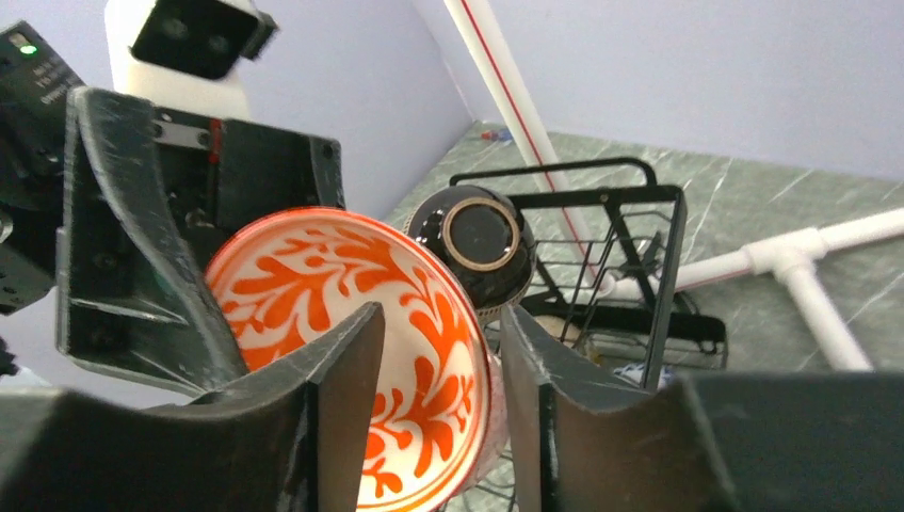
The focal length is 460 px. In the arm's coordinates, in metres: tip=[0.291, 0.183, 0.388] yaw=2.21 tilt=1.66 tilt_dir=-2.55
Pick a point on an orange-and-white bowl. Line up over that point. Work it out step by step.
Orange-and-white bowl: at (318, 260)
Spot straight below the gripper: (474, 347)
Offset right in the image ≈ -0.049 m
Offset up in the image ≈ 0.034 m
Image right, in the arm's axes = (cos(yaw), sin(yaw)) = (cos(2.21), sin(2.21)) = (-0.597, 0.803)
Image up, in the arm's axes = (-sin(yaw), cos(yaw)) = (-0.803, -0.597)
Move = offset right * image right + offset up * image up = -0.049 * (-0.597, 0.803) + 0.034 * (-0.803, -0.597) = (0.002, -0.060) m
New position = tip + move = (0.291, 0.183) + (0.002, -0.060) = (0.293, 0.123) m
Distance to move = sqrt(0.002^2 + (-0.060)^2) = 0.060 m
Already lined up (within 0.02 m)? 0.060 >= 0.02, so no
